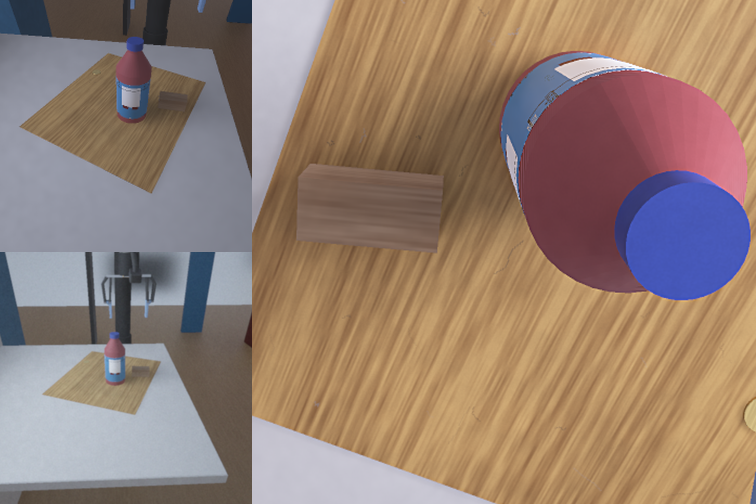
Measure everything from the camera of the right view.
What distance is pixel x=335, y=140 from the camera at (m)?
0.336m
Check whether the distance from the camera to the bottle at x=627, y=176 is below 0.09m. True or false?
False
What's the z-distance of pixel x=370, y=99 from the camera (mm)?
331mm
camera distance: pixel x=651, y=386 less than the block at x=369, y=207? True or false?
False
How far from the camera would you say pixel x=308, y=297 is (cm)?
36.1cm
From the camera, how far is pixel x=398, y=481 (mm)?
402mm
